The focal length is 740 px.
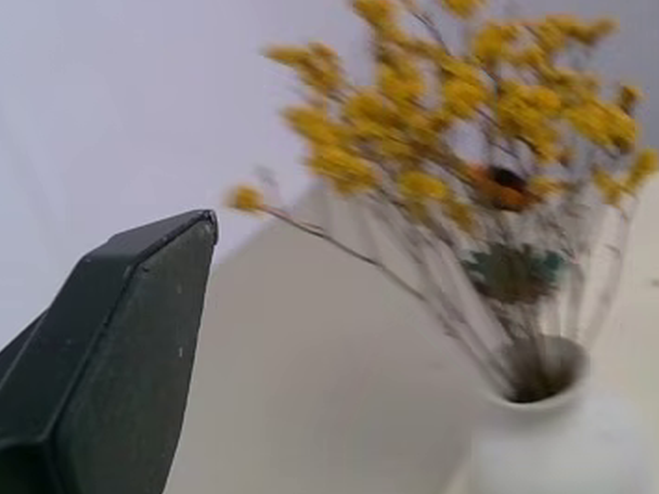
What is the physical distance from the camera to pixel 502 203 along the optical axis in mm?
299

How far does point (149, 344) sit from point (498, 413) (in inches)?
10.33

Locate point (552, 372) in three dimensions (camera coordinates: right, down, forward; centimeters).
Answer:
(9.6, 5.4, 31.6)

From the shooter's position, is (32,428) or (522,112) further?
(522,112)

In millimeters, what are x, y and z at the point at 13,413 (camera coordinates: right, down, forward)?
(-26, 14, 65)

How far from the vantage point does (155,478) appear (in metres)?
0.084

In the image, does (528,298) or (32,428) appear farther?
(528,298)

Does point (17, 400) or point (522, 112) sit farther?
point (522, 112)

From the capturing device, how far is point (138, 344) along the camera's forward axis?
0.255ft

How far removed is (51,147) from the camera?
67.4cm

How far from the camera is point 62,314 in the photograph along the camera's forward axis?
0.244 feet

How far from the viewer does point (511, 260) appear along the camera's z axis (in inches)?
12.26

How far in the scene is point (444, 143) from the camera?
288 mm

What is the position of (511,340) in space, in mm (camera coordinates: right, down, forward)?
(79, 41, 319)

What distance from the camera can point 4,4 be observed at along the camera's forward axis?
630mm

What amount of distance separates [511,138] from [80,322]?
0.234 m

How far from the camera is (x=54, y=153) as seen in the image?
0.678 m

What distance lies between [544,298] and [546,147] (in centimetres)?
7.1

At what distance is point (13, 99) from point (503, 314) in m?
0.503

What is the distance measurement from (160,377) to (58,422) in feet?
0.071
